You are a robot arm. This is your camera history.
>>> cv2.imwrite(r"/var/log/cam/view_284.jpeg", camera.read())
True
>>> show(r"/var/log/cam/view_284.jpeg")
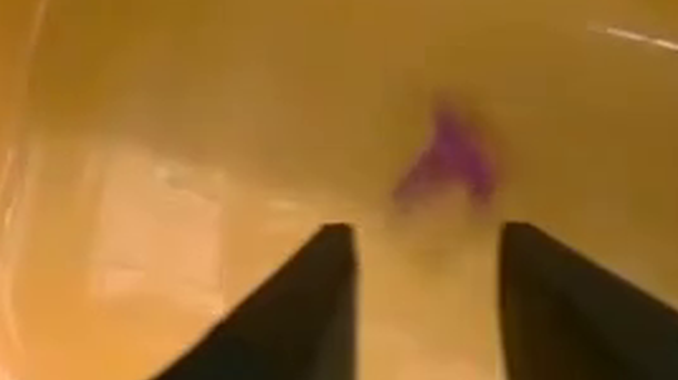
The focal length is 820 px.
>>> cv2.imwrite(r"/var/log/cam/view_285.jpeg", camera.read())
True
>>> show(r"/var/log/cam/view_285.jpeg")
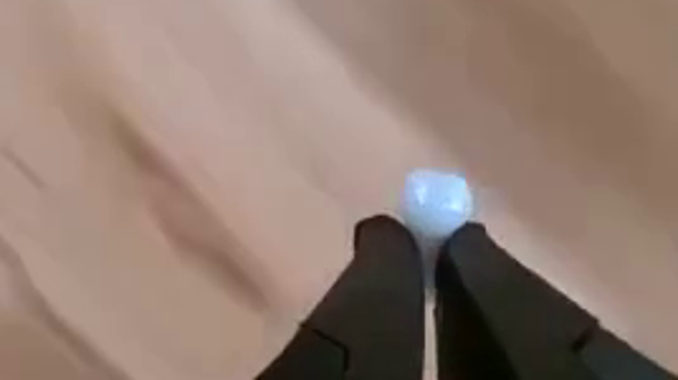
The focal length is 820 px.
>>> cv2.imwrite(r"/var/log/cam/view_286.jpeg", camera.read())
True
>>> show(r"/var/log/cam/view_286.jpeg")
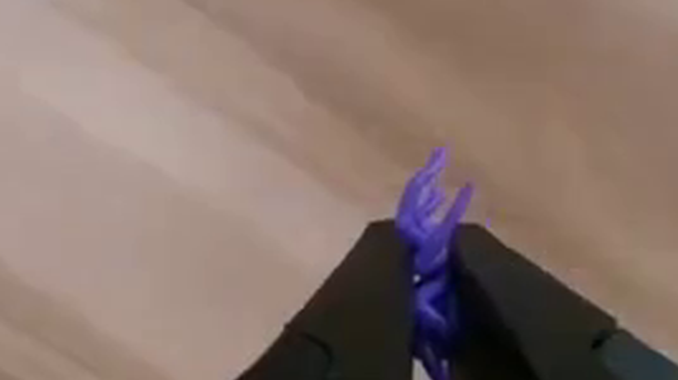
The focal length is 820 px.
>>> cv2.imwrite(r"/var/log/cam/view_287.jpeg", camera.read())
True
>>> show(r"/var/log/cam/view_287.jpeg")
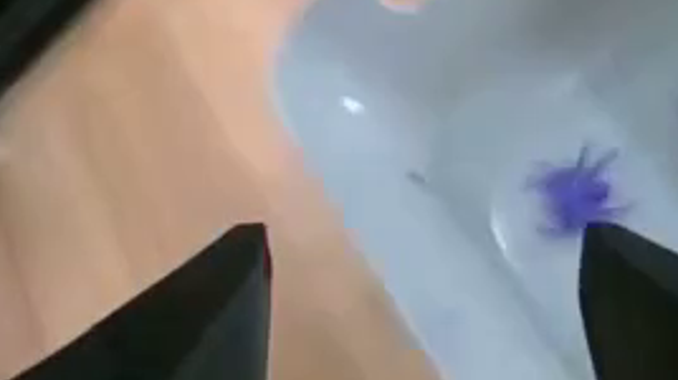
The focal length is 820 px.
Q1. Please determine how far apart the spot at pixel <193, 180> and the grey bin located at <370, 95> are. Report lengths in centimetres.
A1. 12.7 cm.

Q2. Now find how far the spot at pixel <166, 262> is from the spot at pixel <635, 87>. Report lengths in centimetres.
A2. 19.6 cm.

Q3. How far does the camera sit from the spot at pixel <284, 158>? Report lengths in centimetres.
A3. 32.1 cm.

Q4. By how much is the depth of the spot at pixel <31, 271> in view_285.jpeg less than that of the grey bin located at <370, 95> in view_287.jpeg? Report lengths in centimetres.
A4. 4.3 cm.

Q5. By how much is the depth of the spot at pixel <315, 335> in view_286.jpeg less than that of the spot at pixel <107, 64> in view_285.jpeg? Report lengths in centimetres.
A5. 10.5 cm.

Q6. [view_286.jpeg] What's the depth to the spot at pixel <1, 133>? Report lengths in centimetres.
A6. 16.5 cm.

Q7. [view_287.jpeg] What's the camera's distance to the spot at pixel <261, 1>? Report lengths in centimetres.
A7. 35.3 cm.

